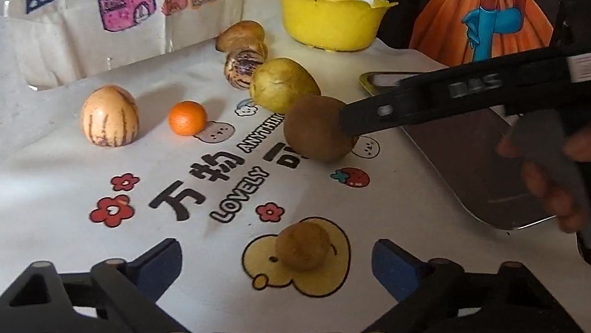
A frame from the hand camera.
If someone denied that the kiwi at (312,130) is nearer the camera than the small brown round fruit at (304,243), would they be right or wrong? right
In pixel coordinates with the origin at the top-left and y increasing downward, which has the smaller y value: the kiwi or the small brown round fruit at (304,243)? the kiwi
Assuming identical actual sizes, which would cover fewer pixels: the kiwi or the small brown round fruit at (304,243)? the kiwi
